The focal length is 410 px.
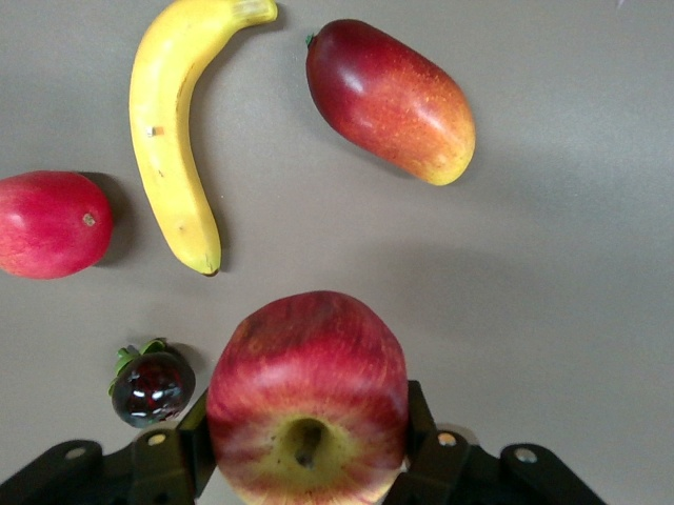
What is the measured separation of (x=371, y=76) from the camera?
0.22 metres

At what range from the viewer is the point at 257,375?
0.12 metres

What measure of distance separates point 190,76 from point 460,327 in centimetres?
26.8

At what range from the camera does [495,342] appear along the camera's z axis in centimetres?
33.1

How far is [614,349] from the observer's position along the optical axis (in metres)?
0.33

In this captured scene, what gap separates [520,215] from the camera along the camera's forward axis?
29.9cm

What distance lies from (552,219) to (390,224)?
0.390 ft

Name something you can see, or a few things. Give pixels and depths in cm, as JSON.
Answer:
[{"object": "plain red fruit", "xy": [46, 223], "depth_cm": 25.3}, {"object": "apple", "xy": [305, 389], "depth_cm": 11.5}]

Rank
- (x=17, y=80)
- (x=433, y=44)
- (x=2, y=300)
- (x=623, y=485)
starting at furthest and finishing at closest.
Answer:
(x=623, y=485) → (x=2, y=300) → (x=17, y=80) → (x=433, y=44)

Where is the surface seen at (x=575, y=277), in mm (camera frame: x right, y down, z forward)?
(180, 15, 310)

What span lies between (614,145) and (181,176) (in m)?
0.30

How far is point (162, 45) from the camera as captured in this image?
24.5 centimetres

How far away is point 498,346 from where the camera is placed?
0.33 m

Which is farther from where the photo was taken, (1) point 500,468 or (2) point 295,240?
(2) point 295,240

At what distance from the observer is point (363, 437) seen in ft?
0.40

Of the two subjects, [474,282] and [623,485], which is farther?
[623,485]

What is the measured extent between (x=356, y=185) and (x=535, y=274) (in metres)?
0.15

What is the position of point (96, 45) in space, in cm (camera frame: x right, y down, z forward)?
(-16.9, -14.6, 28.0)
